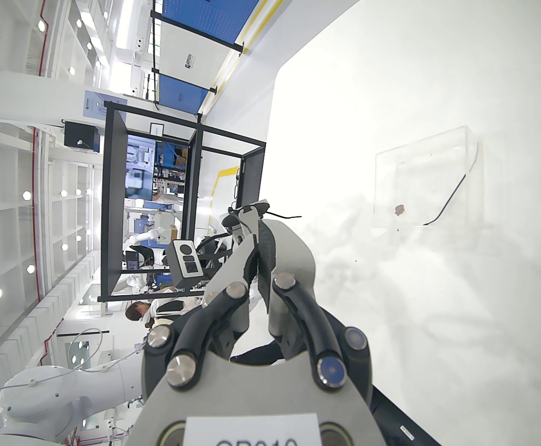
(1) Which has the larger depth value, point (46, 123) or point (375, 115)?
Solution: point (46, 123)
(2) Depth of point (389, 364) from the viewer?
Solution: around 0.25 m
(3) Work out how far point (199, 89) is from the camera's viewpoint.
Solution: around 3.98 m
(4) What is the depth separation between point (432, 177) and point (57, 60), the farther of the two?
Solution: around 3.06 m
(5) I'd like to know the distance between point (199, 89) and point (57, 60).
Solution: around 2.64 m
